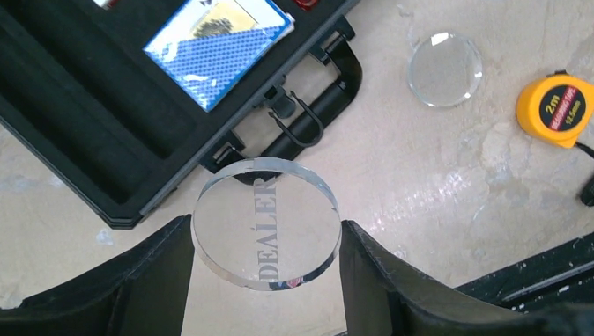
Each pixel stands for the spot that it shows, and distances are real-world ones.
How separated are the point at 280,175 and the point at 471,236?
29.5 cm

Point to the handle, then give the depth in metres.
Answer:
[337, 101], 0.321 metres

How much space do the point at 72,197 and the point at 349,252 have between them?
1.056 ft

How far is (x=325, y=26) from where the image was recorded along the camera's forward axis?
281 millimetres

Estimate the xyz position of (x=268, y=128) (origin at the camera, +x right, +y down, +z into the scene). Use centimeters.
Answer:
(-2.6, -3.5, 34.2)

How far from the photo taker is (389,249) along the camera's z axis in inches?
14.33

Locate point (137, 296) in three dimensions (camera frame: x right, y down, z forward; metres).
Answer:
(-0.035, 0.029, 0.084)

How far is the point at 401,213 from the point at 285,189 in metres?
0.250

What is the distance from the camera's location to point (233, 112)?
0.287m

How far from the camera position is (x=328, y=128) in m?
0.345

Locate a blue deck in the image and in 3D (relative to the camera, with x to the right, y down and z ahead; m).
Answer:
(217,42), at (-0.058, -0.090, 0.270)

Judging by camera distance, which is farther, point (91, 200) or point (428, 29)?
point (428, 29)

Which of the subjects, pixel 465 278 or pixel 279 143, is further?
pixel 465 278

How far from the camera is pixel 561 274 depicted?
14.65 inches

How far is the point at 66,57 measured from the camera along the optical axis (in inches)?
11.59

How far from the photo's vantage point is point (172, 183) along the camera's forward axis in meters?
0.296

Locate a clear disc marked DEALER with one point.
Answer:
(265, 222)

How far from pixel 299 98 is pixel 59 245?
26.7 centimetres

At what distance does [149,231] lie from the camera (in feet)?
1.160

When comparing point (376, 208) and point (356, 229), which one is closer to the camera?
point (356, 229)
